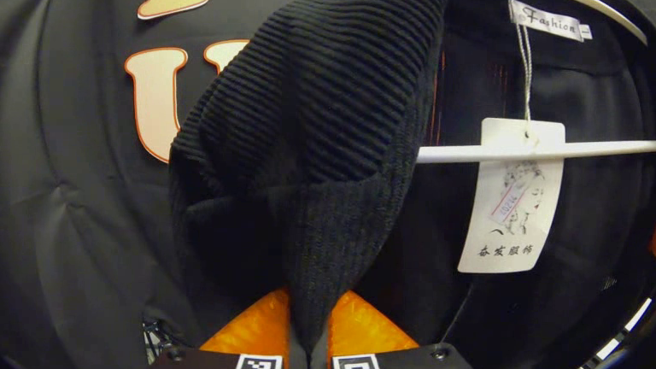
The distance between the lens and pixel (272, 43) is 0.082 m.
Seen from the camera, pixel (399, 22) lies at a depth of 0.066 m.
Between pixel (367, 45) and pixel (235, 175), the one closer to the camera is pixel (367, 45).
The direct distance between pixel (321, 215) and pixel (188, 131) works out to 0.071 m.
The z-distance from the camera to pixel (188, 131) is 0.105 m.
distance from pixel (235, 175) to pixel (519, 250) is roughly 0.149 m
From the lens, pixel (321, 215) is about 0.087 m away.
